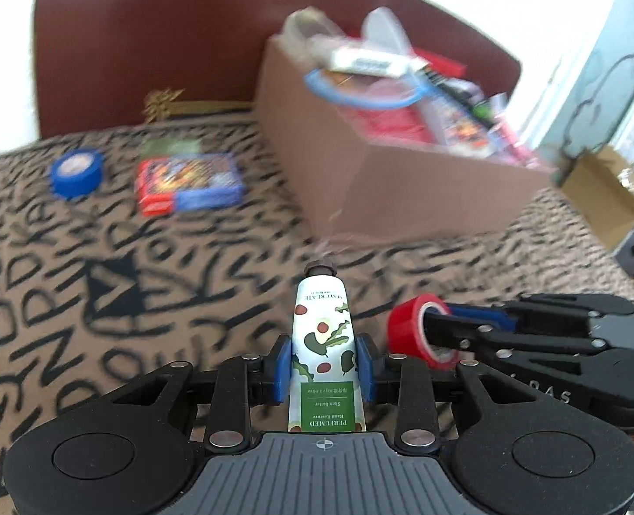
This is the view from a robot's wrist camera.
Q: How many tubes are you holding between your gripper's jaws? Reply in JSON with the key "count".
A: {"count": 1}
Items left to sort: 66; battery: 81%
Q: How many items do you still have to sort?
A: 66 items
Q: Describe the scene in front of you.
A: My gripper is holding a white and green tube over a bed with a brown cover, and a second black gripper beside it has a red roll of tape. Further back on the bed are a blue roll, a small red and blue packet and a box heaped with assorted items. A dark reddish-brown headboard stands behind them.
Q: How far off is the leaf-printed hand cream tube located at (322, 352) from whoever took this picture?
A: About 13.9 centimetres.
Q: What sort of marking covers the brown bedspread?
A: Black lettering
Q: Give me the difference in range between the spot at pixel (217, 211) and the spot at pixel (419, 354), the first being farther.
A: Looks like 12.0 centimetres.
